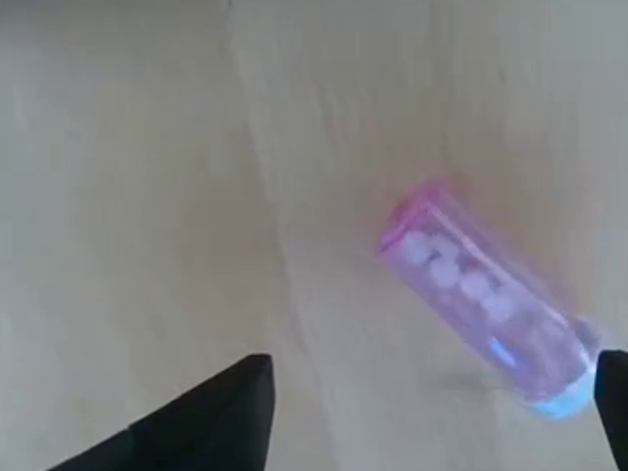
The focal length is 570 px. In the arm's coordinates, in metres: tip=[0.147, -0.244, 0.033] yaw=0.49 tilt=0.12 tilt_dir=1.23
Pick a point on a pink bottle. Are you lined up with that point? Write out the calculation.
Pink bottle: pixel (493, 310)
Spot straight below the gripper: (402, 311)
Offset right in the picture ≈ 0.025 m
Offset up in the picture ≈ 0.000 m
Picture right, in the arm's axes = (cos(yaw), sin(yaw)) = (cos(0.49), sin(0.49)) = (0.882, 0.471)
Picture up, in the arm's axes = (-sin(yaw), cos(yaw)) = (-0.471, 0.882)
Move = offset right × picture right + offset up × picture up = 0.025 × (0.882, 0.471) + 0.000 × (-0.471, 0.882) = (0.022, 0.012) m
Target = tip + move = (0.147, -0.244) + (0.022, 0.012) = (0.169, -0.232) m
Length of the move = √(0.022² + 0.012²) = 0.025 m
Lined up (within 0.02 m)? 0.025 ≥ 0.02, so no
